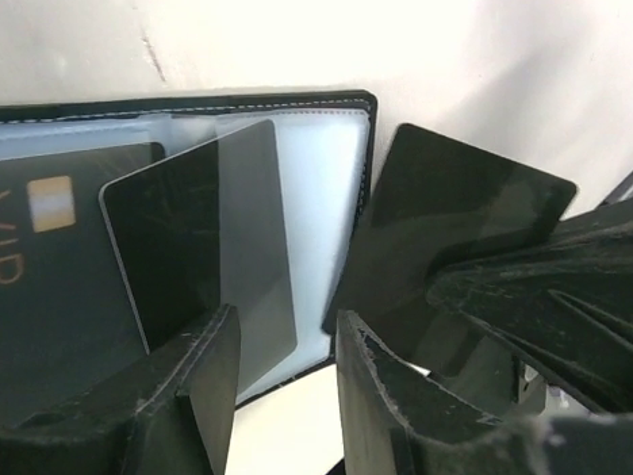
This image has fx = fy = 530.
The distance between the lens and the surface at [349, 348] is 0.110 m.
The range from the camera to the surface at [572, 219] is 0.166 m.
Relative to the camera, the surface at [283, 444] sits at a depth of 0.207 m.
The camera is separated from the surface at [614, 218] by 0.158 m.
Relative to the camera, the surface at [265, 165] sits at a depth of 0.152 m.
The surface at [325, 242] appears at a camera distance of 0.180 m.
